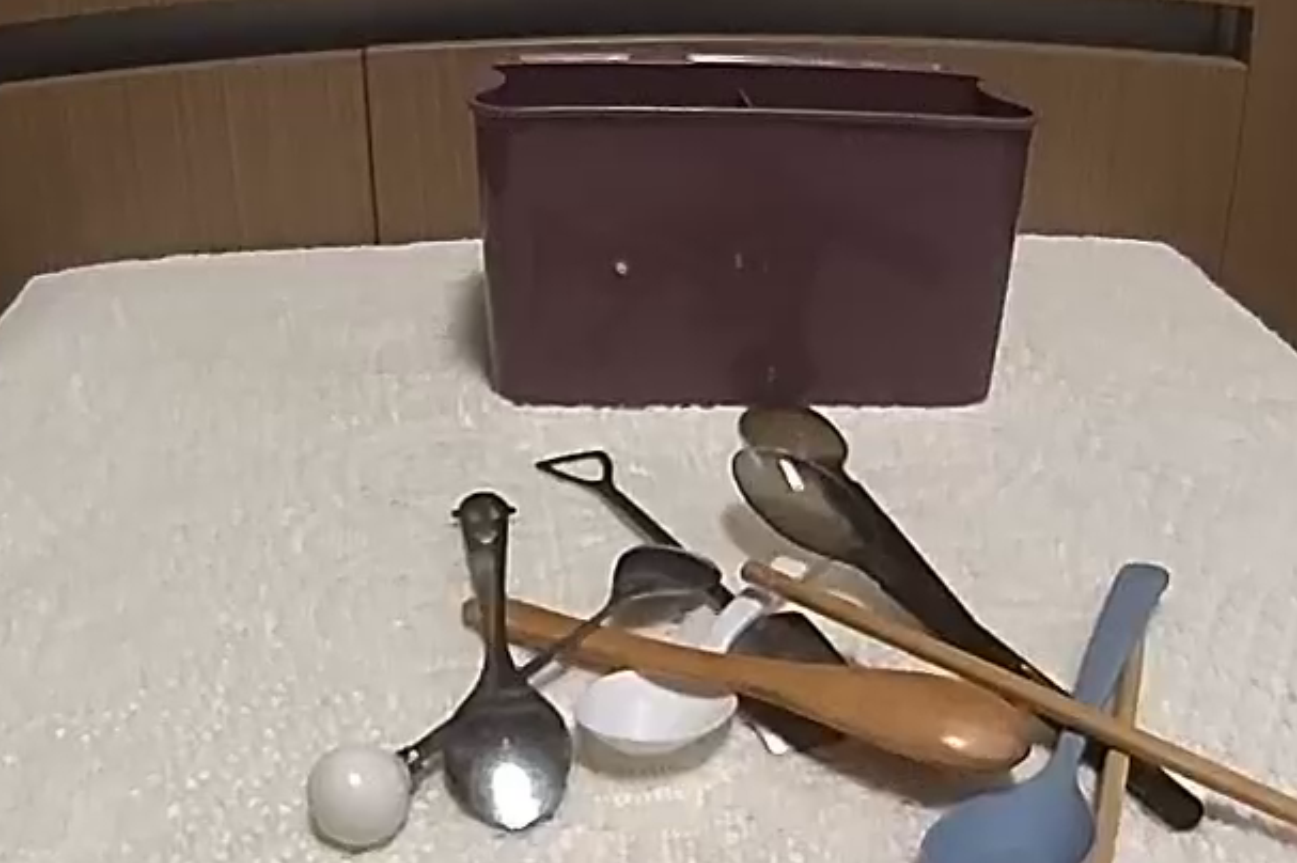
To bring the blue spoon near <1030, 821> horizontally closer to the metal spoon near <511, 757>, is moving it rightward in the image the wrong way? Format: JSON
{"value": "yes"}
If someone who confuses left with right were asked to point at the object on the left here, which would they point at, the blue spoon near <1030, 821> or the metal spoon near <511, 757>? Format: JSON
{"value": "the blue spoon"}
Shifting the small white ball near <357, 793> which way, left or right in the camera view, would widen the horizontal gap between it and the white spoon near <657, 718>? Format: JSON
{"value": "left"}
